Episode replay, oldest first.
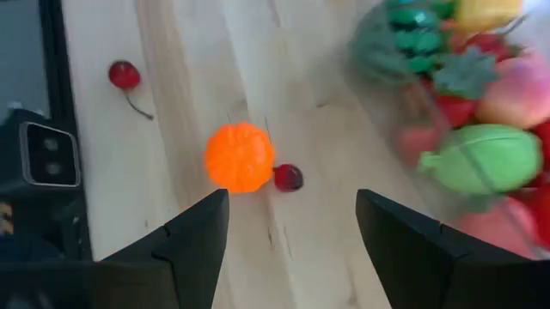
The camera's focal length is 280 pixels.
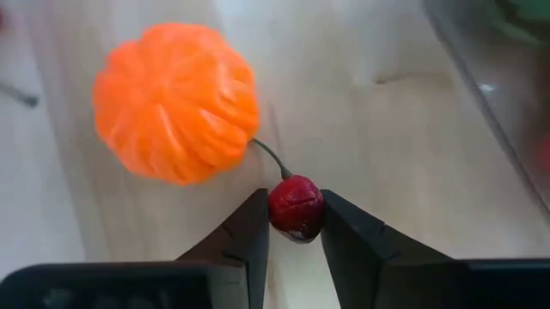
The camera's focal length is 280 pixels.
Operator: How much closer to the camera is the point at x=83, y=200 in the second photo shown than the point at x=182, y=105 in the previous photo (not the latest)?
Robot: 12.4 cm
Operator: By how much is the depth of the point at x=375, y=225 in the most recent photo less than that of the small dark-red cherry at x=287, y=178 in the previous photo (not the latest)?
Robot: 13.2 cm
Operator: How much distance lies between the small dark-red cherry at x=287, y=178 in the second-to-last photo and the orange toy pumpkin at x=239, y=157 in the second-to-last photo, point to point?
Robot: 4.0 cm
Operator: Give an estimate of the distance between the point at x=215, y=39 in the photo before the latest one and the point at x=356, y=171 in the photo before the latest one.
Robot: 16.6 cm
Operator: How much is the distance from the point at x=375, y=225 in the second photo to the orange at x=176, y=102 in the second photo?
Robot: 6.5 cm
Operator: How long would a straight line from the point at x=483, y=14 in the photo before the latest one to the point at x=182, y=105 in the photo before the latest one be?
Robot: 24.8 cm
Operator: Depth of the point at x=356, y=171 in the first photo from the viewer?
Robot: 22.7 cm
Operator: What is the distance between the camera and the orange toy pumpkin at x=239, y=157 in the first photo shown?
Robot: 19.2 cm
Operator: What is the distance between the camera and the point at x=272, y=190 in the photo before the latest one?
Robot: 22.3 cm
